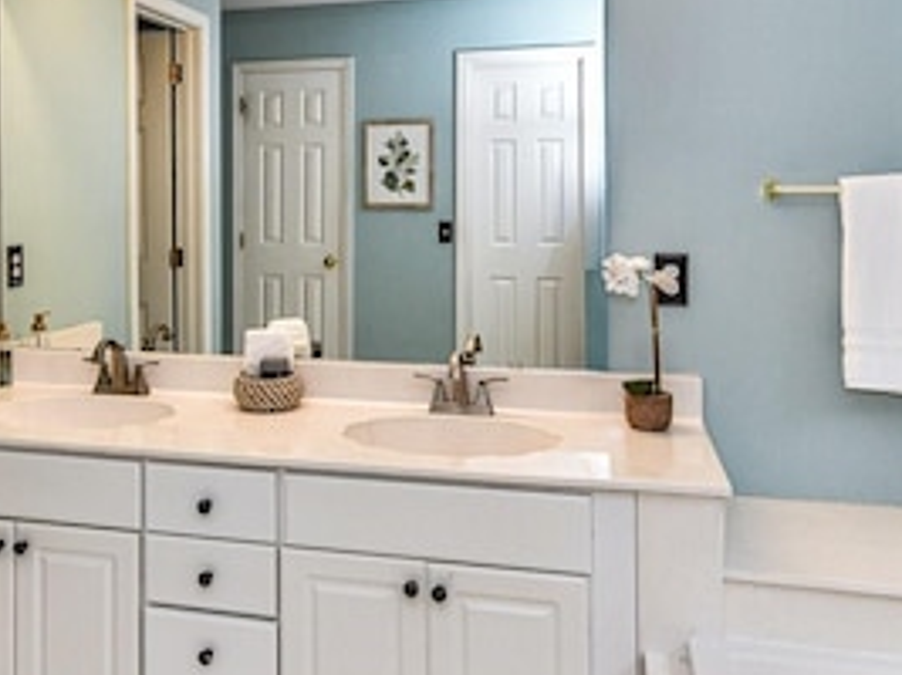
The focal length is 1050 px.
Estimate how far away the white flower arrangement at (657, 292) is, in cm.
242.0
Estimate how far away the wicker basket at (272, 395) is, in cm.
255.2
